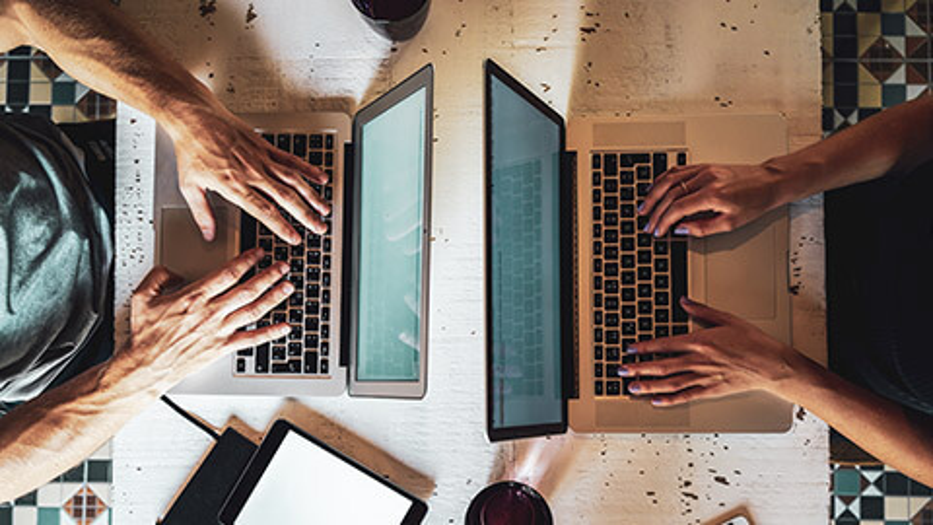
Which is largest, the laptop keyboard at pixel (630, 265) or the screen bezel at pixel (562, 261)?
The screen bezel
Tell me the actual length of the laptop lid at pixel (525, 263).
Around 14.6 inches
Estimate the actual length of the keyboard key at pixel (679, 279).
Around 3.5 inches
More than 7.5 inches wide: is that true of the silver laptop at pixel (611, 267)? Answer yes or no.
Yes
How far does the laptop hinge at pixel (574, 350) extend at its longest?
Around 10.9 inches
